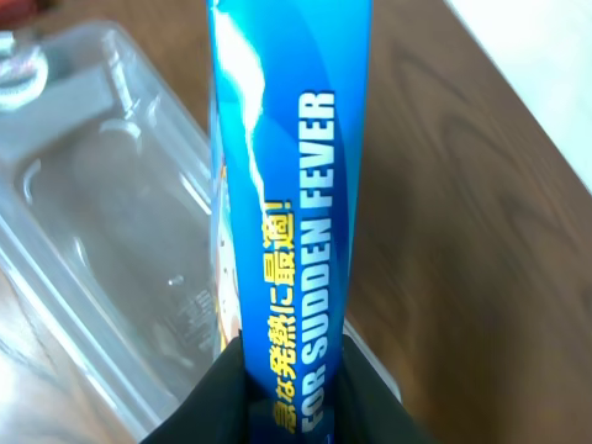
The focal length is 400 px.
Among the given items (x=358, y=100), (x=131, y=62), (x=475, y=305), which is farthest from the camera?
(x=475, y=305)

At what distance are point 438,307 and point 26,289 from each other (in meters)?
0.349

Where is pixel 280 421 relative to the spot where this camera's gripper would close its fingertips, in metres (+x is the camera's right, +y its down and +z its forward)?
(-0.002, 0.003, -0.020)

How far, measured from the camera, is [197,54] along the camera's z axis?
36.2 centimetres

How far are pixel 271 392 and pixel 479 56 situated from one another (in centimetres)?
48.6

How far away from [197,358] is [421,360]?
0.659ft

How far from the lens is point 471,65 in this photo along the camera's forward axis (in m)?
0.446

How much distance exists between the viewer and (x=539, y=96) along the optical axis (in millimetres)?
442

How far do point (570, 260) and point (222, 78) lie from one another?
49.1 centimetres

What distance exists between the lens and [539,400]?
395 millimetres

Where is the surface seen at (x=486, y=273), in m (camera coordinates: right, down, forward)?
(0.192, 0.052, 0.404)

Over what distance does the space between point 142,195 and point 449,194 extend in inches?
11.58

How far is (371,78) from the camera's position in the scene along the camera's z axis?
16.03 inches

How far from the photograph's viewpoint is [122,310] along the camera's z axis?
30.8 cm

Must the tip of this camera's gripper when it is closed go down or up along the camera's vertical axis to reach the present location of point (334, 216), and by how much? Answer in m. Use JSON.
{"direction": "up", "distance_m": 0.035}

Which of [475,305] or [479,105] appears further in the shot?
[479,105]

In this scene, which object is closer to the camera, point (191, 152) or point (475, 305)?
point (191, 152)

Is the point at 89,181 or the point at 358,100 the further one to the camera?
the point at 89,181

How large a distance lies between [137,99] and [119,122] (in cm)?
2.6

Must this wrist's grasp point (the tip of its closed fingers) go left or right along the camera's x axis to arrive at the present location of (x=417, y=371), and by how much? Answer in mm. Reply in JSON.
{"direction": "right", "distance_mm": 112}

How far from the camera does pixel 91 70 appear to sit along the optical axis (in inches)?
13.14

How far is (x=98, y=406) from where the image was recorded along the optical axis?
0.959 ft

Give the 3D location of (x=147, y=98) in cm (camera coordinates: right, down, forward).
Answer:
(-12.8, -10.7, 34.2)

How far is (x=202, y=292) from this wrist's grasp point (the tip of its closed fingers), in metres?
0.244

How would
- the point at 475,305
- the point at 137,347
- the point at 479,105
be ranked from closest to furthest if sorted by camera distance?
the point at 137,347, the point at 475,305, the point at 479,105

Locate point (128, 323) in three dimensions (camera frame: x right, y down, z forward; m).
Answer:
(-0.129, 0.079, 0.308)

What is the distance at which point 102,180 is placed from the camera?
321 mm
